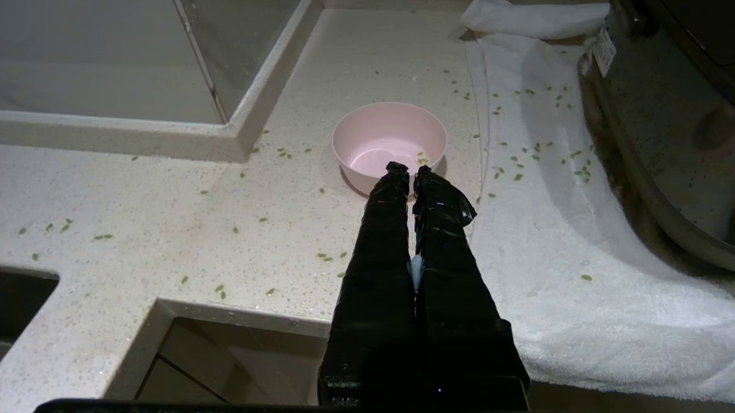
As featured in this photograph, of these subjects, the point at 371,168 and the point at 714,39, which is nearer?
the point at 714,39

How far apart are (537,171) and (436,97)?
5.77 inches

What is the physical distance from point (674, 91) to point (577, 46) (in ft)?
0.860

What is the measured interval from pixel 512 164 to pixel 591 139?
9.5 centimetres

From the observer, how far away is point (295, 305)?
0.918 feet

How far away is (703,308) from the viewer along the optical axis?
0.889 ft

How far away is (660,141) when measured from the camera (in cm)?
28.3

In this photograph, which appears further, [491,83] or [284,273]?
[491,83]

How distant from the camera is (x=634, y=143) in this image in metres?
0.313

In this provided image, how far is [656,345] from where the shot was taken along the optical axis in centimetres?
25.8

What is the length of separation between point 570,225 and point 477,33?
33.4 cm

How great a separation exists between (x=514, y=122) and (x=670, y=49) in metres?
0.152

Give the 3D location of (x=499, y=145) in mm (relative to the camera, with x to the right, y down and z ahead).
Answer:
(136, -62, 390)

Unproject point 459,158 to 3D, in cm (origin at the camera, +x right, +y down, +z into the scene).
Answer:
(9.3, -4.8, 38.3)

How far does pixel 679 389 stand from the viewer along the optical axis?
9.75 inches

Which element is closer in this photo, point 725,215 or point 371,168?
point 725,215

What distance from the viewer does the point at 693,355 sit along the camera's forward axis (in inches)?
9.94

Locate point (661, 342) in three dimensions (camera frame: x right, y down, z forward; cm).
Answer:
(20.5, 9.5, 25.9)

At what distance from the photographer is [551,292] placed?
0.944 ft

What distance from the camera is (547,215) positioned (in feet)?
1.104

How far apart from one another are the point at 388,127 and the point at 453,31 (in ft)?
0.817
